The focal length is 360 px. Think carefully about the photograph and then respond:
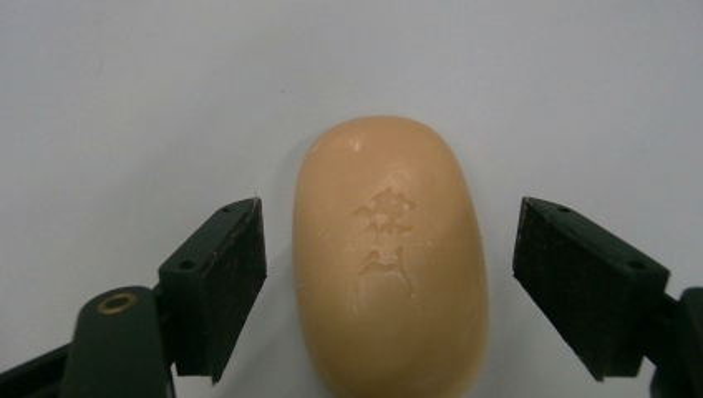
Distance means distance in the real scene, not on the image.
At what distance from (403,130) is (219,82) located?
3.32 inches

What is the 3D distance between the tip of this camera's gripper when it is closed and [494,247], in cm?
4.5

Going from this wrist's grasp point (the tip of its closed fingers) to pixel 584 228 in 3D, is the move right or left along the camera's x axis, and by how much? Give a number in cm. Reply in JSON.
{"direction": "right", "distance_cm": 4.2}

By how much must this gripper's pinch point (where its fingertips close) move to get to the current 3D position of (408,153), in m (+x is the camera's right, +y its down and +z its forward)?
(0.009, -0.022, 0.002)

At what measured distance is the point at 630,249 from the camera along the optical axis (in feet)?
0.230

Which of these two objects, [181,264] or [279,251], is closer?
[181,264]

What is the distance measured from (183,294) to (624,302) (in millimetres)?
80

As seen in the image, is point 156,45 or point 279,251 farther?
point 156,45

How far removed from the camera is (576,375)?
0.379 ft

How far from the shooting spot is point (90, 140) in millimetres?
144

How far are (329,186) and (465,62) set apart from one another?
87 millimetres

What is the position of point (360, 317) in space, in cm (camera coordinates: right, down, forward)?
(0.2, 3.3, 10.1)

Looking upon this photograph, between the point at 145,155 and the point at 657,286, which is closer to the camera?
the point at 657,286

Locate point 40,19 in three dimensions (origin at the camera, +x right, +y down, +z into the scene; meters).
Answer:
(-0.142, -0.082, 0.163)

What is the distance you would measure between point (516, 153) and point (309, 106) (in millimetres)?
84

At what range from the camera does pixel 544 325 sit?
0.120 meters

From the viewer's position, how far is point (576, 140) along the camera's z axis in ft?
0.463

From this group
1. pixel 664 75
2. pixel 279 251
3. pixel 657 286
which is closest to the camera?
pixel 657 286

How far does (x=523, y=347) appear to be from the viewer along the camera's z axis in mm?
118

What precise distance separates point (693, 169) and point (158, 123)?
211mm

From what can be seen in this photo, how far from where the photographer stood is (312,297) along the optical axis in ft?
0.350

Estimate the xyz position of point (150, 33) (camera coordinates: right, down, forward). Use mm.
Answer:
(-91, -74, 160)

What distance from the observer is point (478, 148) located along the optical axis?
5.54 inches

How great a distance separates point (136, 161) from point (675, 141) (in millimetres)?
212

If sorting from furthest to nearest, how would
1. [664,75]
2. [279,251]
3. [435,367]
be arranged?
[664,75], [279,251], [435,367]

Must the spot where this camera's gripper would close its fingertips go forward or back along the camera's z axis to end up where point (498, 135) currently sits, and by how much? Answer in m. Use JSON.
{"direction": "forward", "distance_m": 0.029}

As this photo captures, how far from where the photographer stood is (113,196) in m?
0.137
